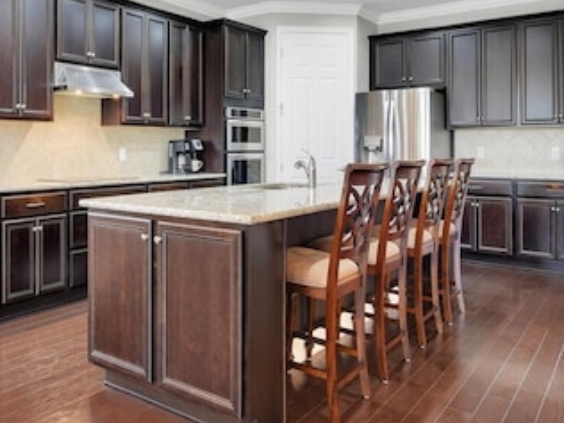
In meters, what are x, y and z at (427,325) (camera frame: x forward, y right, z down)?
(4.08, 0.95, 0.74)

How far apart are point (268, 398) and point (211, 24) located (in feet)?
14.5

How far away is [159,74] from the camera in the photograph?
17.6 ft

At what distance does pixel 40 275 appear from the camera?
13.1ft

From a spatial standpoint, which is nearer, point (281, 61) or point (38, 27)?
point (38, 27)

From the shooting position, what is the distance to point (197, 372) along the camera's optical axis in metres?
2.51

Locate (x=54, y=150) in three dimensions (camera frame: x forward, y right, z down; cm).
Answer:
(474, -200, -53)

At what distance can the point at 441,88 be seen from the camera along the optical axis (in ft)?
21.5

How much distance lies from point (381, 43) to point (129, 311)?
17.2 ft

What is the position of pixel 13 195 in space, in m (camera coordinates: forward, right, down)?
(3.75, -1.87, -0.11)

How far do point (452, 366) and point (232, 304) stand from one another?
159cm

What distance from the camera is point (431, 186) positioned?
3714 millimetres

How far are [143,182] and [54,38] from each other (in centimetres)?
143

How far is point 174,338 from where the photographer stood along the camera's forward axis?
101 inches

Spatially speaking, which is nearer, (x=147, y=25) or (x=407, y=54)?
(x=147, y=25)

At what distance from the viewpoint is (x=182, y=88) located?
18.7ft

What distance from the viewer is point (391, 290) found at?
4.55 m

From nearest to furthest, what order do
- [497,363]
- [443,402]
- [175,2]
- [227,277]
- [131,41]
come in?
[227,277] → [443,402] → [497,363] → [131,41] → [175,2]

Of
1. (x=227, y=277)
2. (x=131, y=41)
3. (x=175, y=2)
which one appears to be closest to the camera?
(x=227, y=277)

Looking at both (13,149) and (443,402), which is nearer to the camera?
(443,402)

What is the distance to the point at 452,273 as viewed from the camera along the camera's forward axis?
178 inches

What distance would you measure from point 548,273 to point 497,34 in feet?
8.12

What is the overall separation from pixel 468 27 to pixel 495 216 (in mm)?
2074
